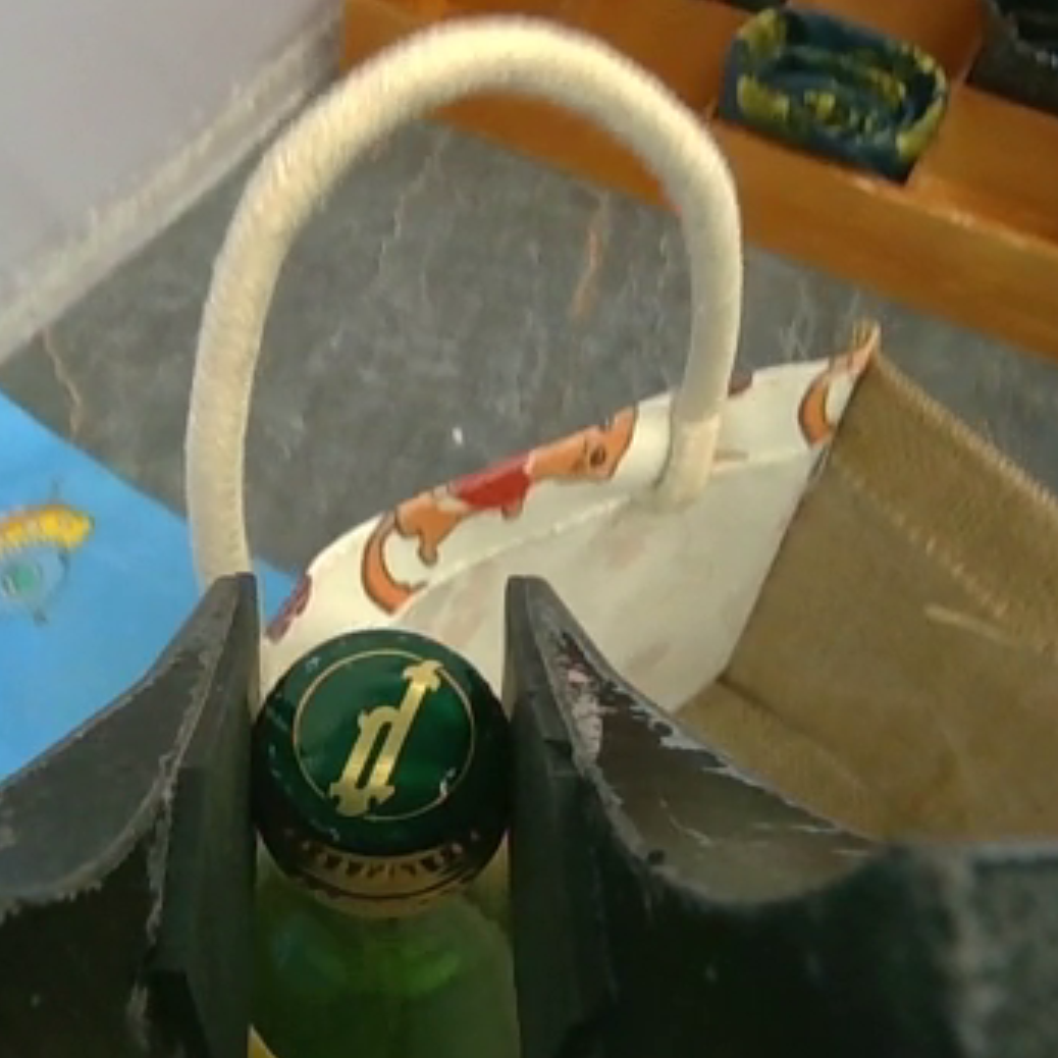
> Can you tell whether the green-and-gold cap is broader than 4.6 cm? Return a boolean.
false
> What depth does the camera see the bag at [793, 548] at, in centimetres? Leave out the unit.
29.7
